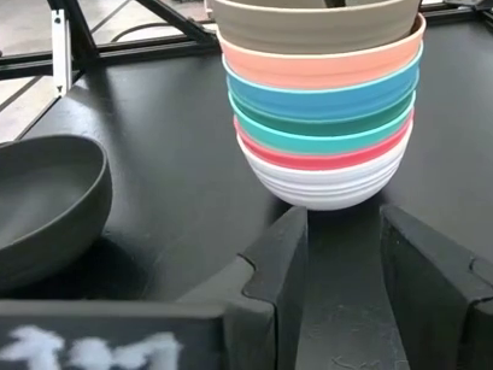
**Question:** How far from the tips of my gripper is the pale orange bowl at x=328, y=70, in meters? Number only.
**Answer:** 0.143

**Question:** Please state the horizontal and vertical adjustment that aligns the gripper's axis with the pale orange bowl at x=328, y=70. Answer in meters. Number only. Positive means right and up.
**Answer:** (0.004, 0.022)

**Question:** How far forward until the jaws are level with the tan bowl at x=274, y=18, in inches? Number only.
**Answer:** 5.2

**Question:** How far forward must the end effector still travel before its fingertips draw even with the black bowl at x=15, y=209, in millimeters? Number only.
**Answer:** 223

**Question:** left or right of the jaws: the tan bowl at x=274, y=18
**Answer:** left

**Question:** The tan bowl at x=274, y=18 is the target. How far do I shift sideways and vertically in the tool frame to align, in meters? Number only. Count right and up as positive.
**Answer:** (-0.027, 0.051)

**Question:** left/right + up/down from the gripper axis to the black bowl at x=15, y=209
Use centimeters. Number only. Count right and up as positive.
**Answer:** (-28.1, -11.7)

